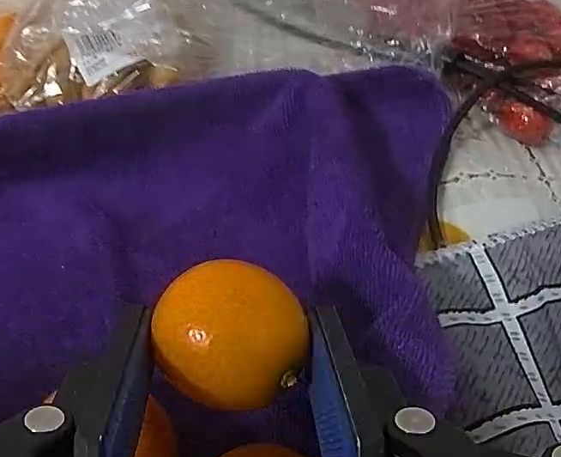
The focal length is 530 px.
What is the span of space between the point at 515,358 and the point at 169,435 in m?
0.107

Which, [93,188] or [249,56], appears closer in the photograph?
[93,188]

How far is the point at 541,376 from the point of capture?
149mm

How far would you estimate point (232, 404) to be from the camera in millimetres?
107

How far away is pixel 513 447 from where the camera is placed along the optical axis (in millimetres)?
131

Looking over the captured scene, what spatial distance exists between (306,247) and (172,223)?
0.175ft

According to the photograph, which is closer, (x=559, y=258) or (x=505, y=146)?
(x=559, y=258)

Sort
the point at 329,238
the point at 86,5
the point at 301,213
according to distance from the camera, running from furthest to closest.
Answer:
the point at 86,5 > the point at 301,213 > the point at 329,238

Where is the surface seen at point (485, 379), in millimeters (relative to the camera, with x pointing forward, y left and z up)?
(149, -63, -47)

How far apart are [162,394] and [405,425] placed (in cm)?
9.2

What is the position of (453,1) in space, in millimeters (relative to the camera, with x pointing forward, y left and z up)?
(212, -79, 99)

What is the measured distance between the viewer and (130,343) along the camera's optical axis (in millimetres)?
100

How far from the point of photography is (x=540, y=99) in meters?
0.214

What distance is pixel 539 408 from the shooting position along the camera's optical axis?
14.0 centimetres

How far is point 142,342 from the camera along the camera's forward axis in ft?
0.337

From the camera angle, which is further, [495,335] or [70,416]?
[495,335]

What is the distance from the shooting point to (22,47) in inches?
9.76

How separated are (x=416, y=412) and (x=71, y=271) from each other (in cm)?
14.2

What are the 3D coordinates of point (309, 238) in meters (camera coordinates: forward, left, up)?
(0.171, -0.009, -0.003)

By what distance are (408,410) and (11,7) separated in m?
0.304

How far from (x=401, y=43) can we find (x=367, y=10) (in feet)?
0.070

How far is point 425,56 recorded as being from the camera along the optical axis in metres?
0.218

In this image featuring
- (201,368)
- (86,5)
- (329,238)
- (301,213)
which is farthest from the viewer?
(86,5)
